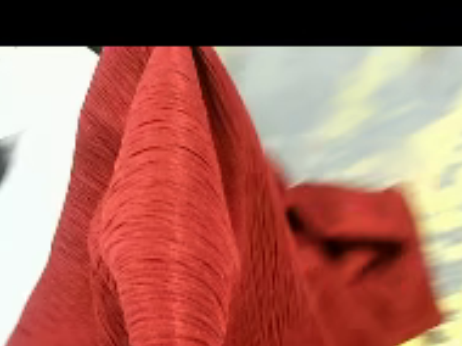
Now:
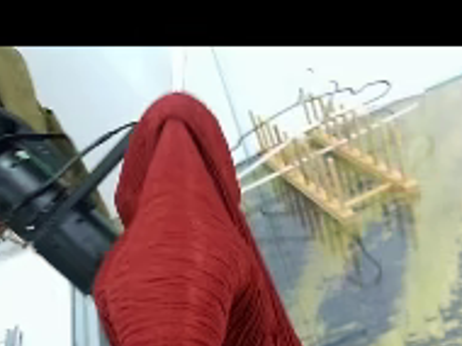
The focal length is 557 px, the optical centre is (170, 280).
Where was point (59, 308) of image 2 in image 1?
[80, 81]
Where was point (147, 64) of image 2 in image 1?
out of view
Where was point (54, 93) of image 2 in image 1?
out of view
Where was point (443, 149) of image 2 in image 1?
out of view
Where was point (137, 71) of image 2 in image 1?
out of view
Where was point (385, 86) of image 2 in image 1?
out of view
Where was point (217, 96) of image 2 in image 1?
out of view
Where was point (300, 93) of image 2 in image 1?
out of view
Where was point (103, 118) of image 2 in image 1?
out of view
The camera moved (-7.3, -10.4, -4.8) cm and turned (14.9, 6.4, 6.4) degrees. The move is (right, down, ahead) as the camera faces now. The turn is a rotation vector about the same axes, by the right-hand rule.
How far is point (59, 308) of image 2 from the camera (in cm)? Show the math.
Match in image 1: (80, 81)
Lens distortion: small
With the camera's turn undone = (80, 81) rotated by (-14.9, -6.4, -6.4) degrees = (8, 245)
Parallax in y = 245 − 308 = -63 px
Pixels from centre = 245 − 280 = -35 px
Depth = (focal length × move down − pixels from centre × move ahead) / parallax = (557 × (-10.4) − (-35) × (-4.8)) / (-63) = (-5792.8 − 168) / (-63) = -5960.8 / (-63) = 94.6 cm
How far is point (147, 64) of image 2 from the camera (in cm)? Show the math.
Match in image 1: out of view, so can't triangulate
Depth by eye ≈ 110.9 cm
